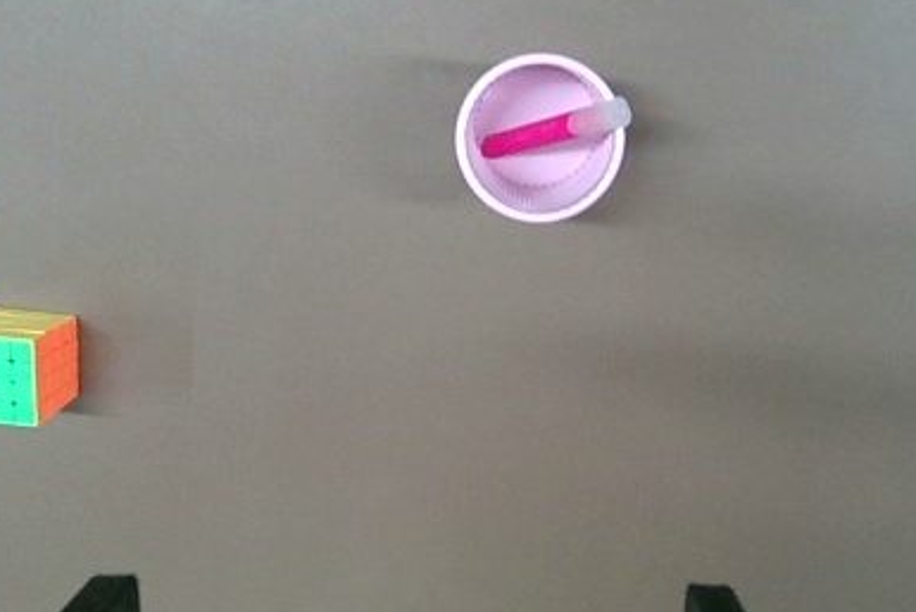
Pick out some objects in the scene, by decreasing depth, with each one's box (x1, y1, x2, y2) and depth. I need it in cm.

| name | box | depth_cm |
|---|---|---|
| pink cup | [454, 52, 626, 224] | 58.8 |
| pink marker | [481, 98, 630, 160] | 48.2 |

